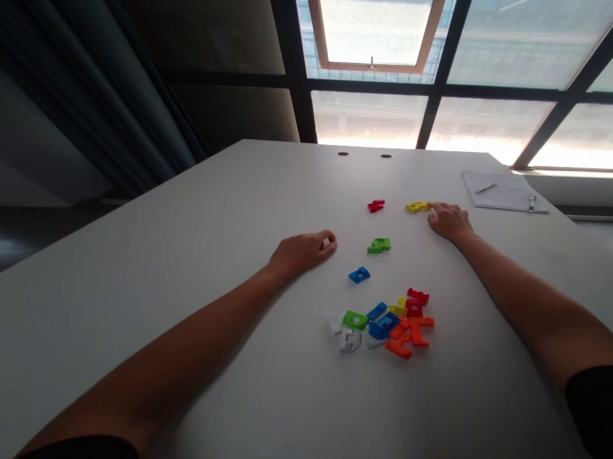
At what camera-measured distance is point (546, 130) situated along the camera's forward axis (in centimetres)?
102.9

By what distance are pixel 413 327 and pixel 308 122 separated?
1614 millimetres

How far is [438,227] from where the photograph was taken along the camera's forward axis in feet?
1.480

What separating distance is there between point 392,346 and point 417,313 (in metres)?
0.073

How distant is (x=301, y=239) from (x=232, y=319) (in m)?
0.195

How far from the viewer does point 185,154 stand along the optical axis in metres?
1.736

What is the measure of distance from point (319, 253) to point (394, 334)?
0.719 feet

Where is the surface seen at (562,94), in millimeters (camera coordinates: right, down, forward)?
(1537, -1118, 900)

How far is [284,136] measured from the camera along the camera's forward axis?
159.0cm

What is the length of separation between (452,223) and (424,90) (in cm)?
128.9

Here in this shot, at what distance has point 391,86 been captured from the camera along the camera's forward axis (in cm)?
108.6

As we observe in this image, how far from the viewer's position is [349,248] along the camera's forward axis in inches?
18.50

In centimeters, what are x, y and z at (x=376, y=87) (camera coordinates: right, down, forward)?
(38.6, -107.5, 111.3)

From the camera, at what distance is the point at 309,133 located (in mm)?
1491

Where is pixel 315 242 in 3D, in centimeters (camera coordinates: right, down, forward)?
(2.1, 3.4, 43.9)

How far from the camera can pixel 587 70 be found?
784 millimetres

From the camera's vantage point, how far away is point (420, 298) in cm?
33.9
